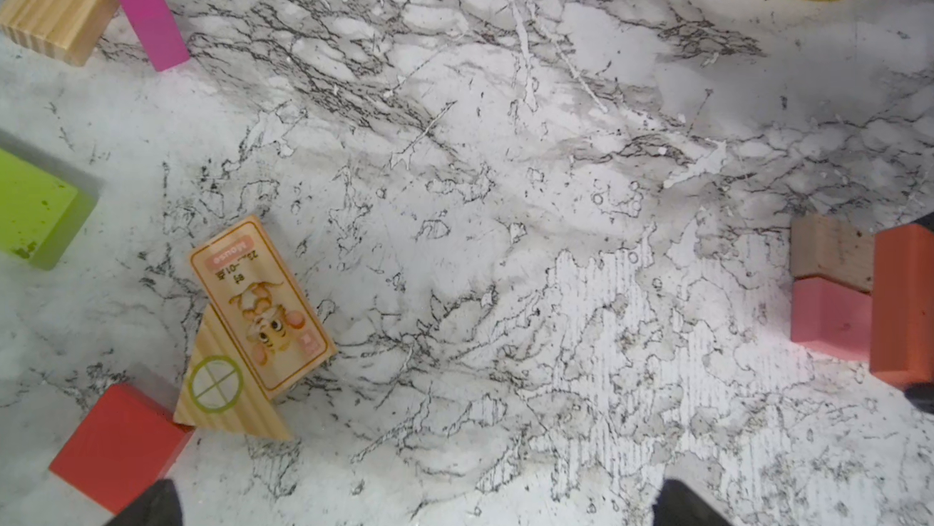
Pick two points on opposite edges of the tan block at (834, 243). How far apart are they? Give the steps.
Physical size: about 3.0 cm
Opposite edges: (827, 279), (839, 220)
Apparent size = sqrt((839 - 827)^2 + (279 - 220)^2) = 60 px
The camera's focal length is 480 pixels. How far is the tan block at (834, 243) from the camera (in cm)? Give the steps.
Depth = focal length * physical size / apparent size = 480 * 3.0 / 60 = 24.0 cm
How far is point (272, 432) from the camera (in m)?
0.17
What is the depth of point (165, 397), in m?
0.18
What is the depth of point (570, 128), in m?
0.24
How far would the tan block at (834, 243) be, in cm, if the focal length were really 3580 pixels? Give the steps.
Depth = focal length * physical size / apparent size = 3580 * 3.0 / 60 = 179.0 cm
